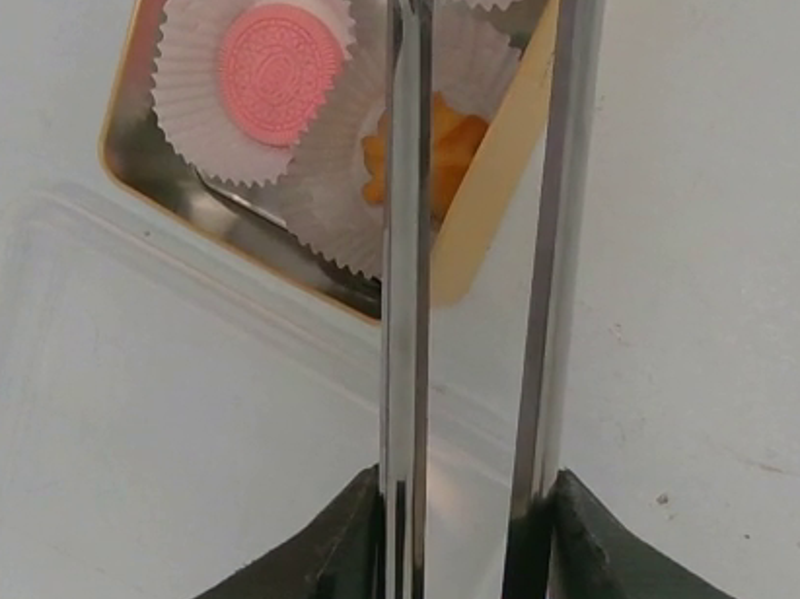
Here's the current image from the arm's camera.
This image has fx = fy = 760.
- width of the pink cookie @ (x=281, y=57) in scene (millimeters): 40
